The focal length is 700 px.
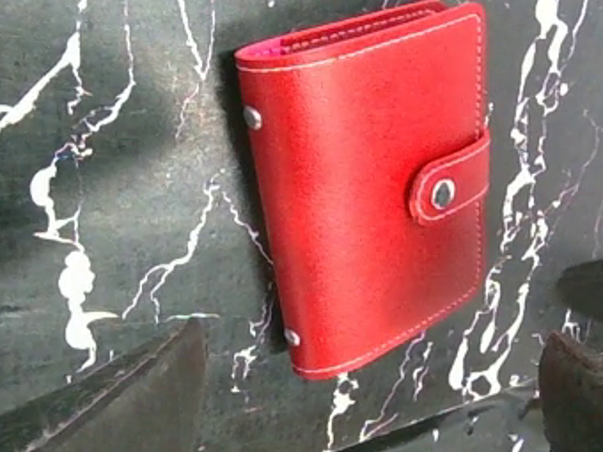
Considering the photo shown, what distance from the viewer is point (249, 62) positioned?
176 mm

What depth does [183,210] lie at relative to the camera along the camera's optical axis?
0.635ft

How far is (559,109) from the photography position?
0.267 m

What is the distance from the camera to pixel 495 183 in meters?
0.263

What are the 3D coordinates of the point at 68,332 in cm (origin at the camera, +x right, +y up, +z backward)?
(-6.0, -2.8, -18.8)

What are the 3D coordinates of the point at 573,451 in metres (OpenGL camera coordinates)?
(0.045, -0.038, -0.110)

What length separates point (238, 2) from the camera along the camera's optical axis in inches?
7.07

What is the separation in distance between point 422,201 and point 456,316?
0.090 metres

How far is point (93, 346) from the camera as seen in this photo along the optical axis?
0.194 metres

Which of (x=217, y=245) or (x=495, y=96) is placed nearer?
(x=217, y=245)

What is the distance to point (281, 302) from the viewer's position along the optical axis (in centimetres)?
21.5

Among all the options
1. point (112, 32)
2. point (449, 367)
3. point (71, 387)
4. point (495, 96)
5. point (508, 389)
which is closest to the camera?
point (71, 387)

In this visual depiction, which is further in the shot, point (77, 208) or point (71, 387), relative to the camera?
point (77, 208)

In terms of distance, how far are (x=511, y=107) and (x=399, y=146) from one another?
75 millimetres

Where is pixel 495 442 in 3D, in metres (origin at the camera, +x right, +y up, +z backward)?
(0.099, -0.110, -0.342)

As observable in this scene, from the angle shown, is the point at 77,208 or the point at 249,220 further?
the point at 249,220

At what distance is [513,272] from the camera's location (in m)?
0.291

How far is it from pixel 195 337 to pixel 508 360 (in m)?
0.218

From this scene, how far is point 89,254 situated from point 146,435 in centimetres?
8.3

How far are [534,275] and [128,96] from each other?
20.1 centimetres

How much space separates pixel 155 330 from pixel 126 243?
1.15 inches

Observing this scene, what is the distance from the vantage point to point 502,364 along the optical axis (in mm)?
314

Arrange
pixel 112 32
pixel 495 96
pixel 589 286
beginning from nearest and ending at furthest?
pixel 112 32, pixel 589 286, pixel 495 96
